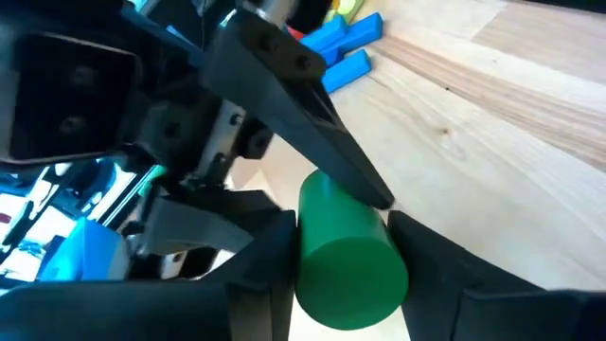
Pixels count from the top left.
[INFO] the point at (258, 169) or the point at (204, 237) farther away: The point at (258, 169).
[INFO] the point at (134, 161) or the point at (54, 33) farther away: The point at (134, 161).
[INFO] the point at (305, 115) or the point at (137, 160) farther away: The point at (137, 160).
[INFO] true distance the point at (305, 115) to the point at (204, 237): 3 inches.
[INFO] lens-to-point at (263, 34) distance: 4 inches.
